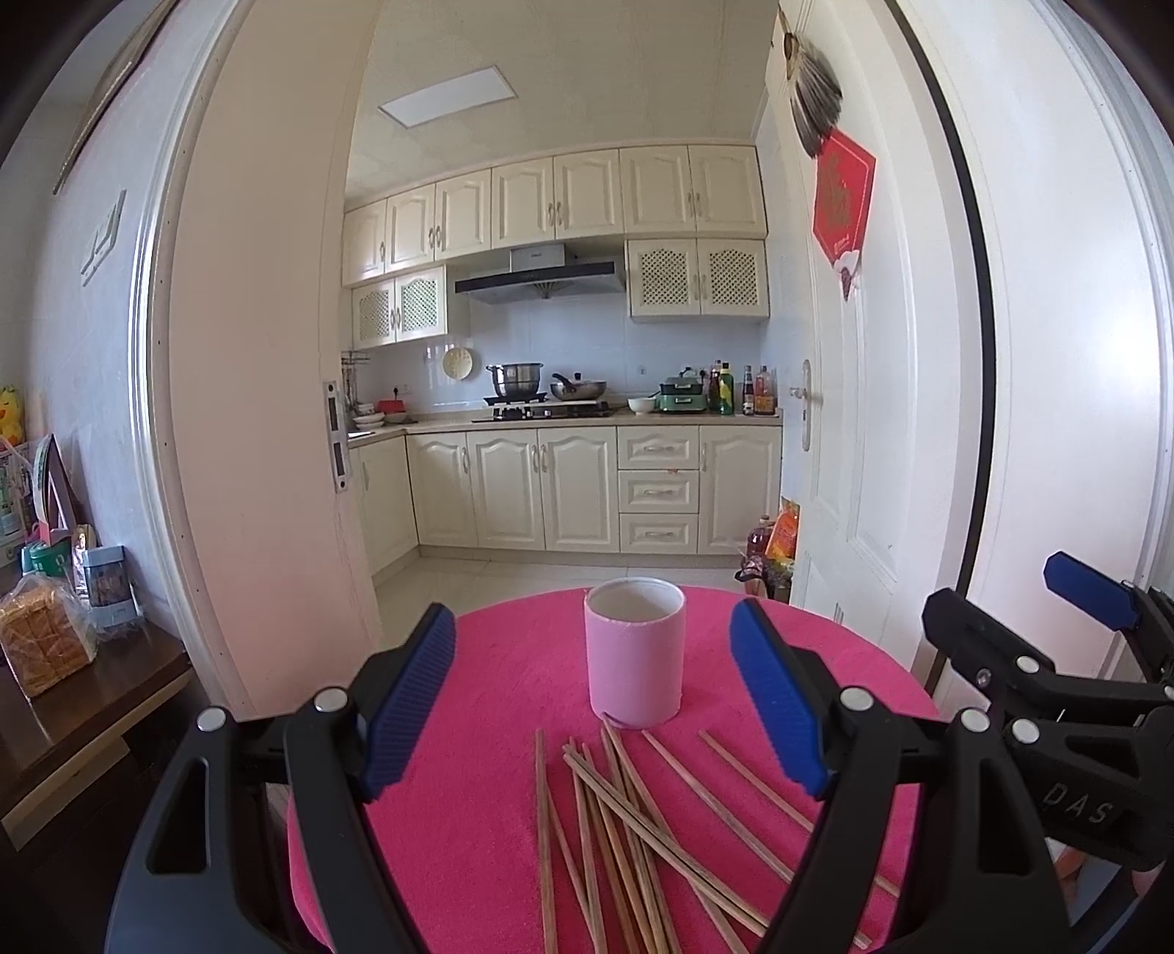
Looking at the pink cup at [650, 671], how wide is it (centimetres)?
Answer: I'd say 7.4 centimetres.
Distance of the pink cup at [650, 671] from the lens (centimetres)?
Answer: About 32.0 centimetres from the camera.
